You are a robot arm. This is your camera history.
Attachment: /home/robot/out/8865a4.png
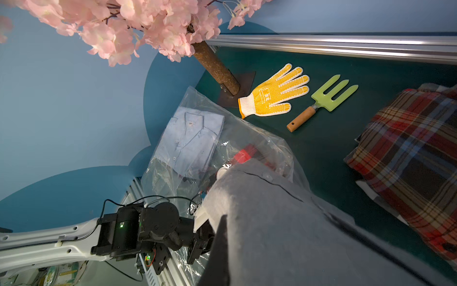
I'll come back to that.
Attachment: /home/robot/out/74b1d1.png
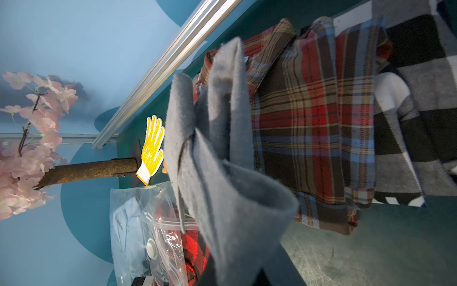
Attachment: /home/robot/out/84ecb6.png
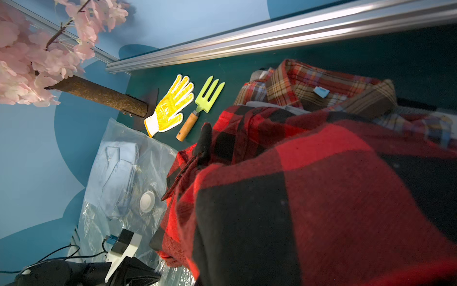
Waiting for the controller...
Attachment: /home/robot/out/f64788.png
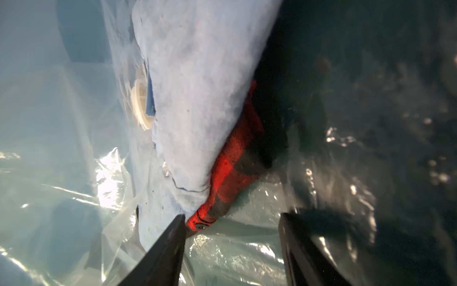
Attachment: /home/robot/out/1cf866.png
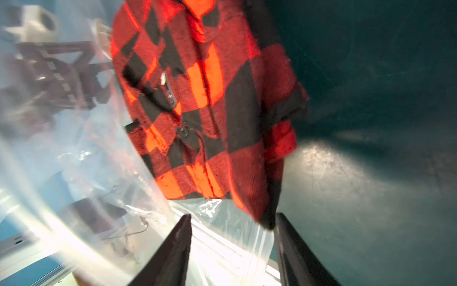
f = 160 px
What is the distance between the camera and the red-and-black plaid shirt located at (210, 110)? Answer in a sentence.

The range from the camera to the red-and-black plaid shirt located at (210, 110) is 0.143 metres.

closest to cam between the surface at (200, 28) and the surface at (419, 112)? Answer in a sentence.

For the surface at (200, 28) versus the surface at (419, 112), closer to the camera is the surface at (419, 112).

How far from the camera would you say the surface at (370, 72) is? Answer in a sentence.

The photo places the surface at (370, 72) at a depth of 0.096 metres.

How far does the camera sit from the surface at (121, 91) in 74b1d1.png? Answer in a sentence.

The range from the camera to the surface at (121, 91) in 74b1d1.png is 0.520 metres.

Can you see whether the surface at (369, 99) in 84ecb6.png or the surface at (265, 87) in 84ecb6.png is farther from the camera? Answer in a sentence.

Of the surface at (369, 99) in 84ecb6.png and the surface at (265, 87) in 84ecb6.png, the one sitting further away is the surface at (265, 87) in 84ecb6.png.

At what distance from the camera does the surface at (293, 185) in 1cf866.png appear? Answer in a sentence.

From where the picture was taken, the surface at (293, 185) in 1cf866.png is about 0.149 metres away.

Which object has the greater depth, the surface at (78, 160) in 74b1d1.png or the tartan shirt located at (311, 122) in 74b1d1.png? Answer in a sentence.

From the camera's viewpoint, the farther of the surface at (78, 160) in 74b1d1.png and the tartan shirt located at (311, 122) in 74b1d1.png is the surface at (78, 160) in 74b1d1.png.

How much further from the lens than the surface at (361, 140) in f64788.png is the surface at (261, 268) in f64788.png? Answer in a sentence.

The depth gap between the surface at (361, 140) in f64788.png and the farther surface at (261, 268) in f64788.png is 0.054 metres.

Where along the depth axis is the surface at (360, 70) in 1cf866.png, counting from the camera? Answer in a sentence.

The surface at (360, 70) in 1cf866.png appears at a camera distance of 0.098 metres.

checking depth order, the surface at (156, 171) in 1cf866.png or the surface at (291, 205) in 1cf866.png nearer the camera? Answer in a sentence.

The surface at (156, 171) in 1cf866.png and the surface at (291, 205) in 1cf866.png differ in depth, and the closer of them is the surface at (291, 205) in 1cf866.png.

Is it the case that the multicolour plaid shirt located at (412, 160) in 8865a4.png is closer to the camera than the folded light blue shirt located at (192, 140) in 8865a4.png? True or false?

true

